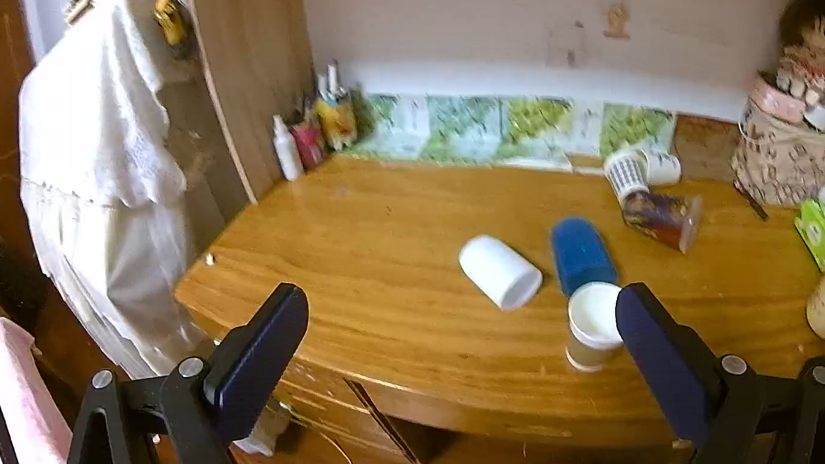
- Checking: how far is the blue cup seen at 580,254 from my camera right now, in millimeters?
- 437mm or so.
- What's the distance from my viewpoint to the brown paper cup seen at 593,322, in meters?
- Somewhere near 0.330m.
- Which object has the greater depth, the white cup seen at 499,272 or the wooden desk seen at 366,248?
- The wooden desk lies farther out.
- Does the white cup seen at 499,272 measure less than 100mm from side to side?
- Yes
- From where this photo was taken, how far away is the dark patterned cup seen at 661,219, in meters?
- I'd estimate 0.477m.
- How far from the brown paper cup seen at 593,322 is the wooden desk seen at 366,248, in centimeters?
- approx 35.3cm
